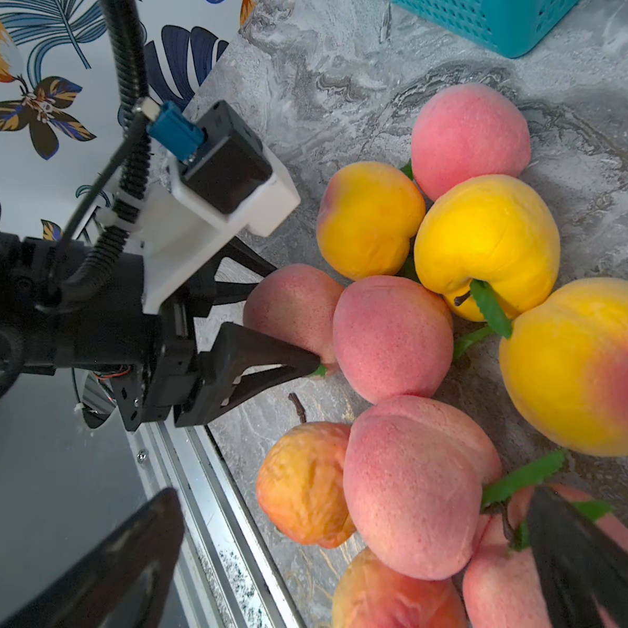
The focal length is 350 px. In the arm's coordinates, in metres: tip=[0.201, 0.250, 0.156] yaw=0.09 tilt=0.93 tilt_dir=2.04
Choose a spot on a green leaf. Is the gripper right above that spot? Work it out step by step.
Green leaf: pixel (484, 295)
Where the gripper would land: (430, 489)
Error right in the image ~ 0.030 m
Error up in the image ~ 0.087 m
Image right, in the arm's axes = (cos(yaw), sin(yaw)) = (cos(0.09), sin(0.09)) = (0.996, 0.090)
Image up, in the arm's axes = (-sin(yaw), cos(yaw)) = (-0.090, 0.996)
Move = error right * image right + error up * image up = 0.030 * (0.996, 0.090) + 0.087 * (-0.090, 0.996) = (0.022, 0.089) m
Goal = tip + move = (0.201, 0.250) + (0.022, 0.089) = (0.223, 0.339) m
Length of the move = sqrt(0.022**2 + 0.089**2) = 0.092 m
Lined up (within 0.02 m)? 0.092 >= 0.02, so no
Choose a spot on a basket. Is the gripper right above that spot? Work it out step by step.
Basket: pixel (508, 27)
Where the gripper would land: (430, 489)
Error right in the image ~ 0.069 m
Error up in the image ~ 0.285 m
Image right, in the arm's axes = (cos(yaw), sin(yaw)) = (cos(0.09), sin(0.09)) = (0.996, 0.090)
Image up, in the arm's axes = (-sin(yaw), cos(yaw)) = (-0.090, 0.996)
Move = error right * image right + error up * image up = 0.069 * (0.996, 0.090) + 0.285 * (-0.090, 0.996) = (0.043, 0.290) m
Goal = tip + move = (0.201, 0.250) + (0.043, 0.290) = (0.244, 0.540) m
Length of the move = sqrt(0.043**2 + 0.290**2) = 0.293 m
Lined up (within 0.02 m)? 0.293 >= 0.02, so no
